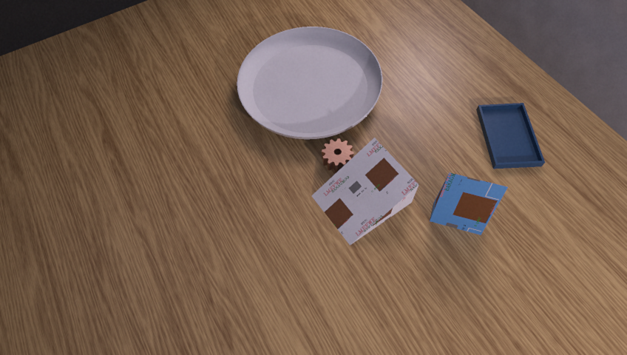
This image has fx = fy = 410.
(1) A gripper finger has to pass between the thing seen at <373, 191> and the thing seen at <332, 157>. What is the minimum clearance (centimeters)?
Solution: 0.5
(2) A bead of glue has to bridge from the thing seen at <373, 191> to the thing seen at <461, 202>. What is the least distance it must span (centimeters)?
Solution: 3.2
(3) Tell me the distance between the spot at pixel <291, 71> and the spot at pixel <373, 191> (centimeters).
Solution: 29.7
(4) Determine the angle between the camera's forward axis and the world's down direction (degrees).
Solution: 29
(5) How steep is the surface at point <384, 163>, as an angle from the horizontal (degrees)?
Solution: 26
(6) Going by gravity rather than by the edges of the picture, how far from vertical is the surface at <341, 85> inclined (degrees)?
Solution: 90
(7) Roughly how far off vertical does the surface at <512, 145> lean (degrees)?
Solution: 90
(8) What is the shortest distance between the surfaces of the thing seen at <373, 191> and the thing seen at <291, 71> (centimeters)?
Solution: 5.3
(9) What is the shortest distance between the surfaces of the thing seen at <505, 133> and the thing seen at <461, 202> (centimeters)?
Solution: 8.9
